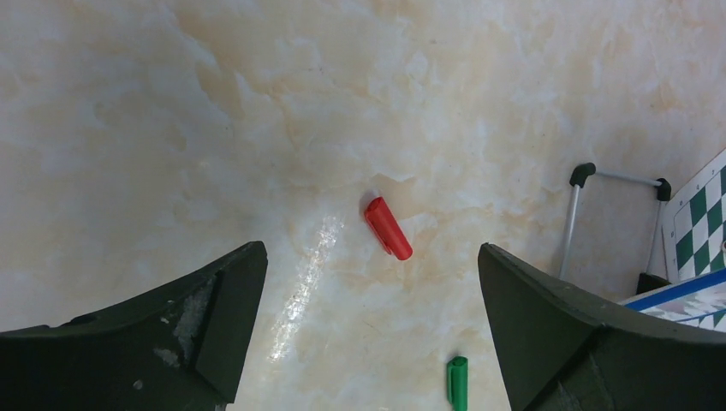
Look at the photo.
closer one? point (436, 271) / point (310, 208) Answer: point (310, 208)
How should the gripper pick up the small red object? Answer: Line the jaws up across its narrow width and close gently around its middle so it doesn't roll away.
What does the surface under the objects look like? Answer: It is a shiny, cream and tan surface with a marble-like pattern.
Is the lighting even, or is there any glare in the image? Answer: There is a bright streak of glare on the surface, left of center in the lower half.
